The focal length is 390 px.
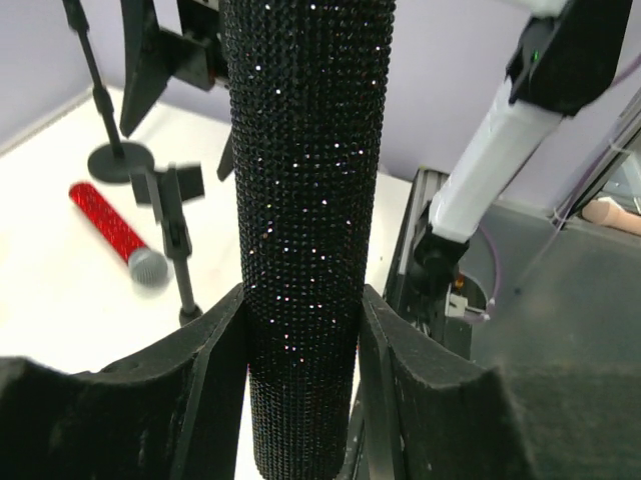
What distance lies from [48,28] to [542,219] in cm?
102.4

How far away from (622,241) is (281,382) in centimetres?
90.0

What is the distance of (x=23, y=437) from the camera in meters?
0.040

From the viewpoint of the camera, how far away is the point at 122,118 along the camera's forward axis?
31.9cm

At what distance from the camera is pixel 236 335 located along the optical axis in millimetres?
115

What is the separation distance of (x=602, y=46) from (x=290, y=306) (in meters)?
0.346

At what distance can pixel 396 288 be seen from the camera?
24.61 inches

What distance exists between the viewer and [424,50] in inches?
26.37

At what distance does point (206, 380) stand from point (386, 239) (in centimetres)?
62.4

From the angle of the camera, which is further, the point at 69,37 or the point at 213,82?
the point at 69,37

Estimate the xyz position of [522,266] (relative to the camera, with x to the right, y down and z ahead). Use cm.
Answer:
(35.6, 3.9, 69.7)

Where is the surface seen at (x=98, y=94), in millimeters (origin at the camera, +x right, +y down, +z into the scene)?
(-347, -233, 600)

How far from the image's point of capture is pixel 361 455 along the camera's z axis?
46.5cm

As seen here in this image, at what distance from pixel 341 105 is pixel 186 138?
2.551 ft

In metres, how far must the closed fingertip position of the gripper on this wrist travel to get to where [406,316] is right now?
0.470

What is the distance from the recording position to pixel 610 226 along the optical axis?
2.547 feet

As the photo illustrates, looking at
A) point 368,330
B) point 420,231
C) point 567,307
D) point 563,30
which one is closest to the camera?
point 368,330

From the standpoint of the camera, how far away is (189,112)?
0.880 metres

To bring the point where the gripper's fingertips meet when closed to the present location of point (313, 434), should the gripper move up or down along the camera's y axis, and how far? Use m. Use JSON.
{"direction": "down", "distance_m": 0.046}

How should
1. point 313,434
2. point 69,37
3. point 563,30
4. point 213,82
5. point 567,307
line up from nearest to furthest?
point 313,434 < point 563,30 < point 213,82 < point 567,307 < point 69,37

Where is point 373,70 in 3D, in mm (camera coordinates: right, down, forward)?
(11, -39, 87)

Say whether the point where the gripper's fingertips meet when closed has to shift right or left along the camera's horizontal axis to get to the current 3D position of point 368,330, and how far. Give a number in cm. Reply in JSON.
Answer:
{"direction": "right", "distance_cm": 1.9}

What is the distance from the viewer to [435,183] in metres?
0.814

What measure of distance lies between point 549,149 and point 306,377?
764 millimetres

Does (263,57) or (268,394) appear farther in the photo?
(268,394)

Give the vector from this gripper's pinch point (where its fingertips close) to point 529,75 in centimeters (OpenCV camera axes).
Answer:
(19.0, -16.9, 19.6)
